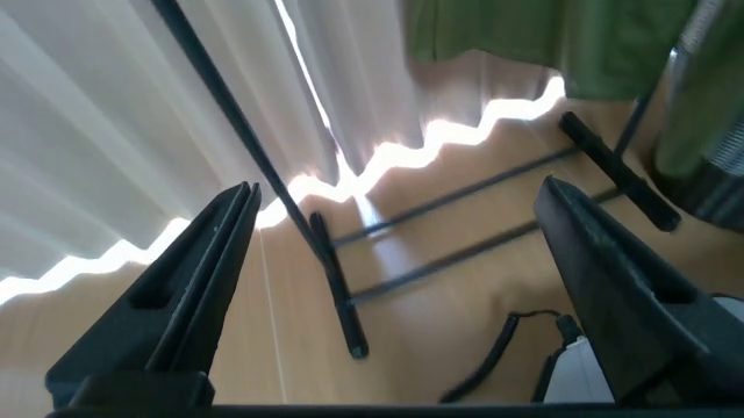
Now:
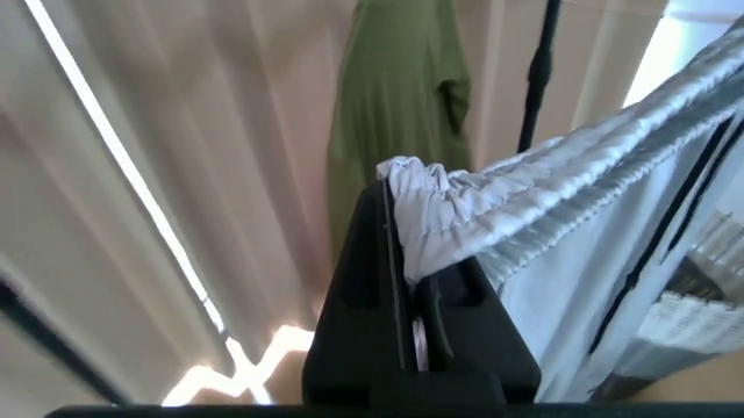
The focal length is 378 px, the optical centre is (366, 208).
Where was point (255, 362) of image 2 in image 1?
[357, 173]
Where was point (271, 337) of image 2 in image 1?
[373, 150]
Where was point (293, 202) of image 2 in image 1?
out of view
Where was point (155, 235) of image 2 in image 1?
out of view
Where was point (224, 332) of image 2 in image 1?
[330, 134]
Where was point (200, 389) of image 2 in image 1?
[306, 195]
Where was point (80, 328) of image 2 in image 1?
[200, 106]
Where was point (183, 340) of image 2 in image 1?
[291, 141]
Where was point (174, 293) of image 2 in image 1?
[282, 79]
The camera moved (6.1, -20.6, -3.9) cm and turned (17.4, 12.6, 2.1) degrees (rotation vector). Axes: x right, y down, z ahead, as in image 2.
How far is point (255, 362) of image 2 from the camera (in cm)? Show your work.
Same point in image 1: (357, 173)
Lens distortion: small
Without the rotation = (357, 173) rotated by (-17.4, -12.6, -2.1) degrees = (271, 292)
Shift in y = 292 - 362 = -70 px
Pixels from centre = 292 - 208 = 84 px
Depth = (focal length * move down - pixels from centre * move ahead) / shift = (378 * (-20.6) - 84 * (-3.9)) / (-70) = (-7786.8 - (-327.6)) / (-70) = -7459.2 / (-70) = 106.6 cm
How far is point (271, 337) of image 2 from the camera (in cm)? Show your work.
Same point in image 1: (373, 150)
Lens distortion: small
Without the rotation = (373, 150) rotated by (-17.4, -12.6, -2.1) degrees = (288, 267)
Shift in y = 267 - 337 = -70 px
Pixels from centre = 267 - 208 = 59 px
Depth = (focal length * move down - pixels from centre * move ahead) / shift = (378 * (-20.6) - 59 * (-3.9)) / (-70) = (-7786.8 - (-230.1)) / (-70) = -7556.7 / (-70) = 108.0 cm
